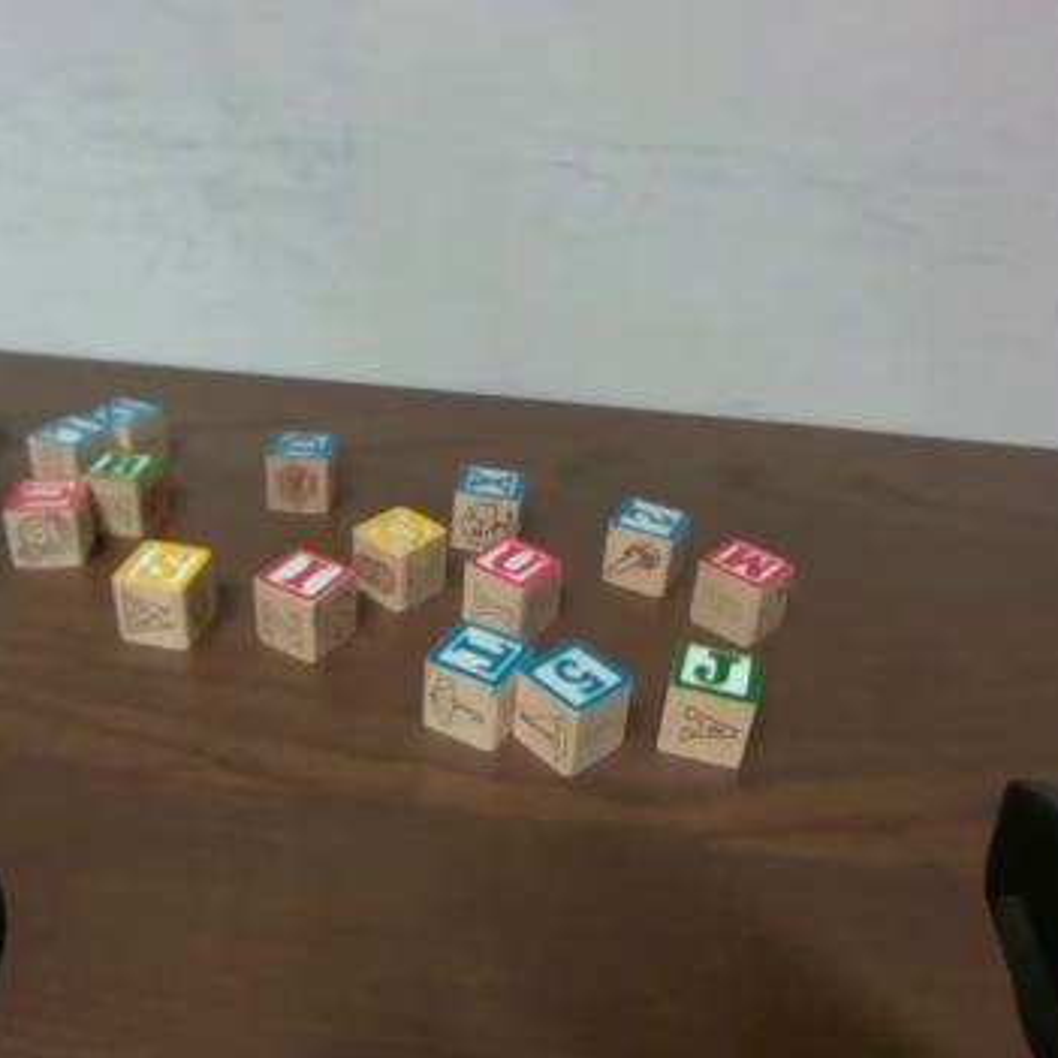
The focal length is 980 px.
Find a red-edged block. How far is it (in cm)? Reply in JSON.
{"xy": [513, 577], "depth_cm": 39.1}
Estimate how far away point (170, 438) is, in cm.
55.1
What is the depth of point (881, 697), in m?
0.388
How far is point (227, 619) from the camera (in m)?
0.409
